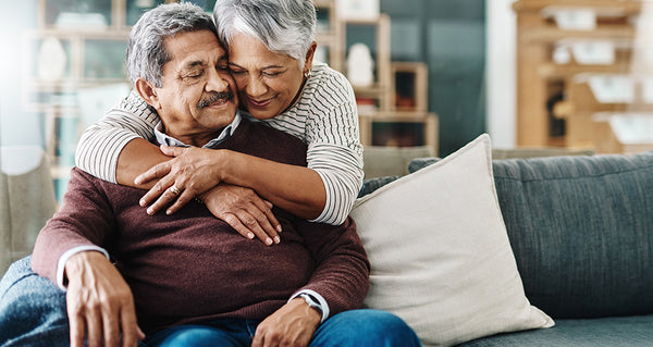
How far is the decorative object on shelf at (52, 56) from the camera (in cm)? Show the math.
Edges: (53, 36), (51, 80)
Actual span ≈ 32.5 cm
Span in the image = √((53 - 51)² + (80 - 36)²) = 44 px
Focal length ≈ 580 px
Distance = focal length × actual span / span in the image = 580 × 32.5 / 44 = 428.4 cm
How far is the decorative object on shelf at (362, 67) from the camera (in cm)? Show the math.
Edges: (360, 42), (360, 87)
Actual span ≈ 38.9 cm
Span in the image = 87 - 42 = 45 px
Distance = focal length × actual span / span in the image = 580 × 38.9 / 45 = 501.4 cm
